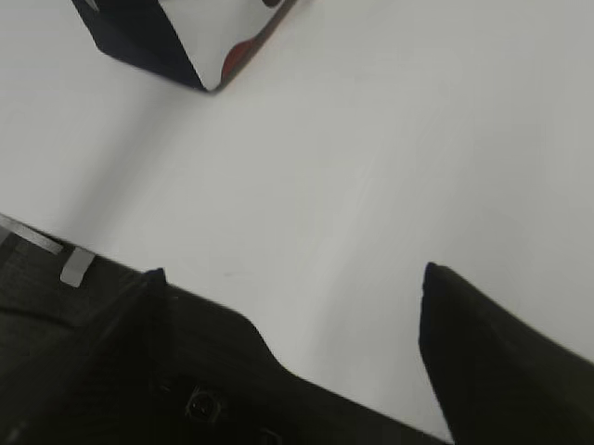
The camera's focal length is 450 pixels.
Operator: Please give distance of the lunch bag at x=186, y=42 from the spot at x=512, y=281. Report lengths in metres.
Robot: Roughly 0.314 metres in a straight line.
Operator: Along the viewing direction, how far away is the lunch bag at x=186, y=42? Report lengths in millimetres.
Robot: Around 379 millimetres.
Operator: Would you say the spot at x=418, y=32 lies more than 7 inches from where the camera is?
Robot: yes
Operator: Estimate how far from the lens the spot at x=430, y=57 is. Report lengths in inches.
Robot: 16.6 inches.
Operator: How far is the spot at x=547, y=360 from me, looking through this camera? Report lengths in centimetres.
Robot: Estimated at 7.7 centimetres.
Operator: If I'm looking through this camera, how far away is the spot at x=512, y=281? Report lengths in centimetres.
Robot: 32.6 centimetres or so.
